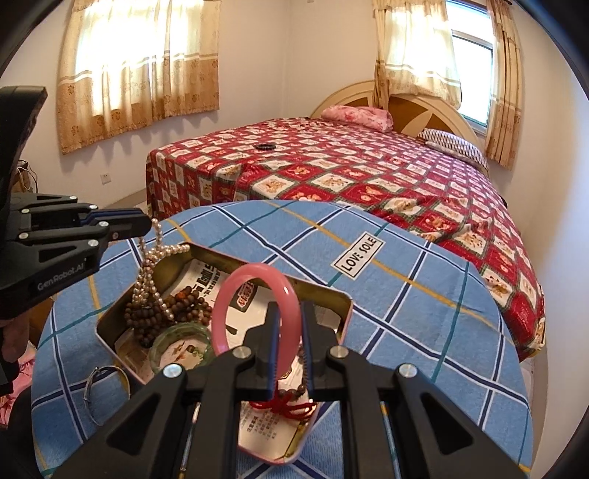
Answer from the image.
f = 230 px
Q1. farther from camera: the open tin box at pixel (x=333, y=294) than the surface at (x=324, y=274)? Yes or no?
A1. no

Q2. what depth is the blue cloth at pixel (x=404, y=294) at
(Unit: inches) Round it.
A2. Estimated at 10 in.

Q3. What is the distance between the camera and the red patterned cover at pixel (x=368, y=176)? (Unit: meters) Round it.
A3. Approximately 0.55 m.

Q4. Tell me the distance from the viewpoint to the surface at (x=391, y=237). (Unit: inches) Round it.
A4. Its depth is about 13 in.

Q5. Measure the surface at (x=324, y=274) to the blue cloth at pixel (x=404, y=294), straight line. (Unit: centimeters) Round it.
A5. 10 cm

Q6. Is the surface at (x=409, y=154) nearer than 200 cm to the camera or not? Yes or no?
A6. yes

